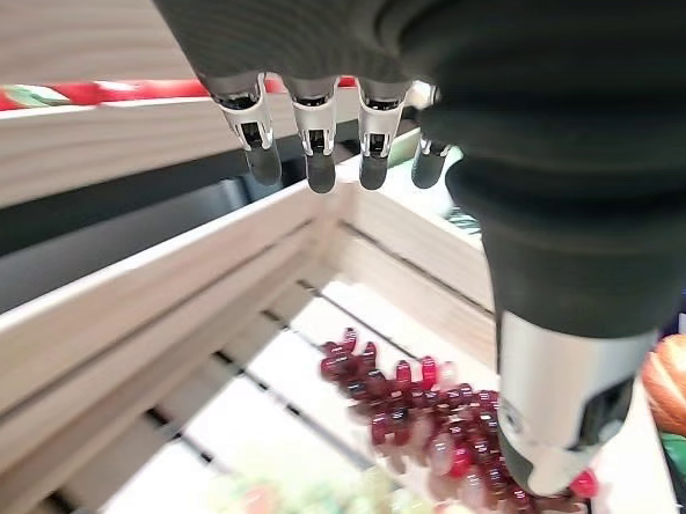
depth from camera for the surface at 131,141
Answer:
24.6 cm
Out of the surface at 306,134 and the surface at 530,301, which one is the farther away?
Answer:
the surface at 306,134
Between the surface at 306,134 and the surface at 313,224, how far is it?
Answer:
23.6 cm
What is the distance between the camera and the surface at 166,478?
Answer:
25.3 cm
